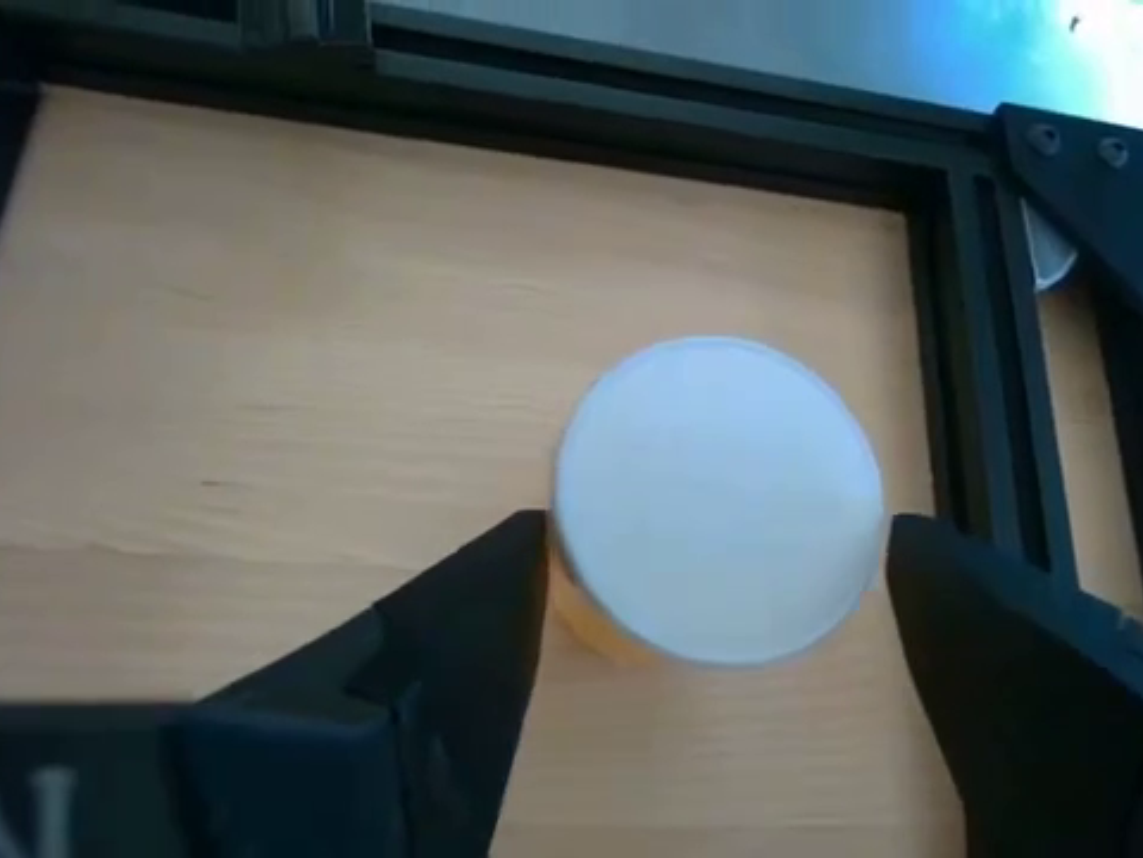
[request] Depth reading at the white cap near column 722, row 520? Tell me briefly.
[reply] 10.1 centimetres or so.
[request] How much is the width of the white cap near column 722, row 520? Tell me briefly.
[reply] Close to 4.4 centimetres.
